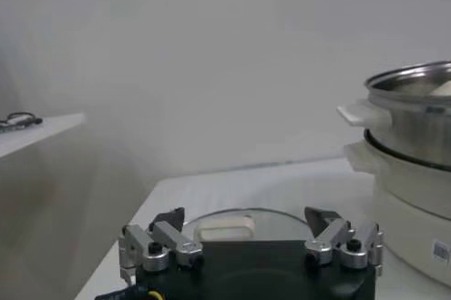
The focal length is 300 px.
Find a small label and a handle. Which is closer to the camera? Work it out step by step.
Small label: pixel (440, 248), depth ≈ 31.0 cm
Handle: pixel (363, 115), depth ≈ 34.5 cm
Compare the depths: 31.0 < 34.5
Closer to the camera: small label
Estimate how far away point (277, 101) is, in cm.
70.0
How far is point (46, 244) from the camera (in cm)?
86.6
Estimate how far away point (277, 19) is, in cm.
65.0
